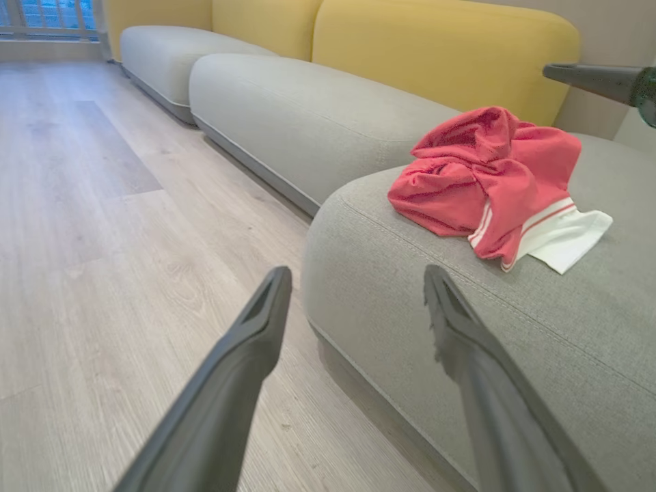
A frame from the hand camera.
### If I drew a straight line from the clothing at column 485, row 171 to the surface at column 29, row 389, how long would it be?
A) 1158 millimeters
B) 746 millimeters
B) 746 millimeters

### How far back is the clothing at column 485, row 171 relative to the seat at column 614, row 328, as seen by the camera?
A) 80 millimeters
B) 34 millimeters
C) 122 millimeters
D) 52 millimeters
A) 80 millimeters

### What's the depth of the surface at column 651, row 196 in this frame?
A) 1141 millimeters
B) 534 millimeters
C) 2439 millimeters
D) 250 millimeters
B) 534 millimeters

